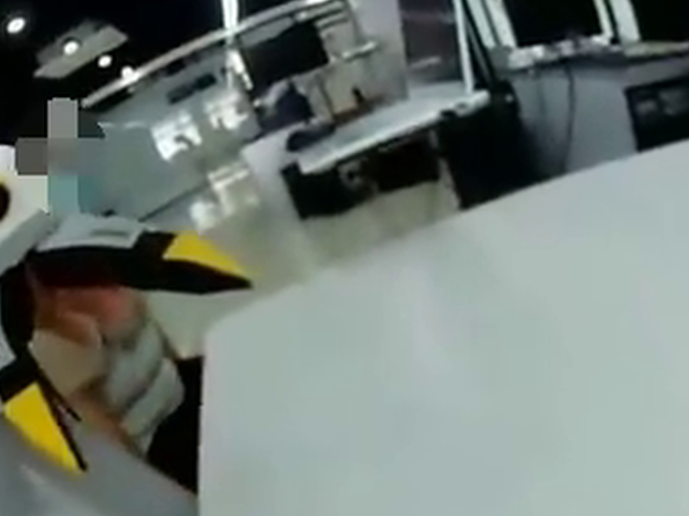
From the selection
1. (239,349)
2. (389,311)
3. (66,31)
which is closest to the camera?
(389,311)

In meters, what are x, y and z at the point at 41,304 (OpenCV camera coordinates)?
(-0.188, 0.017, 0.292)

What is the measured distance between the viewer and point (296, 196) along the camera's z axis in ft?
13.495

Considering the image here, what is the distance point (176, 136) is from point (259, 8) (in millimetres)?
1528

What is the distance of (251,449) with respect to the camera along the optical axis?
329mm

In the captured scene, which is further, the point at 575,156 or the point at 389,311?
the point at 575,156

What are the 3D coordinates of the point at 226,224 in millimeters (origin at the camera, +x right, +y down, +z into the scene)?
(-1076, -342, 4828)

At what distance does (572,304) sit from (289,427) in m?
0.216

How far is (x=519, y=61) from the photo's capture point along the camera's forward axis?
2494 mm

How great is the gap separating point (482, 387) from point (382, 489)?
91mm

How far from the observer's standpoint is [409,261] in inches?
20.77

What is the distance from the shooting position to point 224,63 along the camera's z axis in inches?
196.88

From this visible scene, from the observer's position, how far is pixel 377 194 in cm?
400.1

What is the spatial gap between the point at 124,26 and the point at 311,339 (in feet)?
15.976

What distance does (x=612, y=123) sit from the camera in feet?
6.438

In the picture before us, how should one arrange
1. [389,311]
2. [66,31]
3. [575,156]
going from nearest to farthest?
[389,311], [575,156], [66,31]

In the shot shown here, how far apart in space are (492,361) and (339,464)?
117 mm

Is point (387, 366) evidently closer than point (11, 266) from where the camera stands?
No

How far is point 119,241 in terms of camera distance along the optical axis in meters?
0.266

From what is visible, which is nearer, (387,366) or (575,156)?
(387,366)

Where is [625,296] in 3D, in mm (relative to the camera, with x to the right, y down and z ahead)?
(196, 18, 336)

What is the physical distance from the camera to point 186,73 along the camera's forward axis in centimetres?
497.8

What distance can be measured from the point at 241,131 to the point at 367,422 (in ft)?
17.101
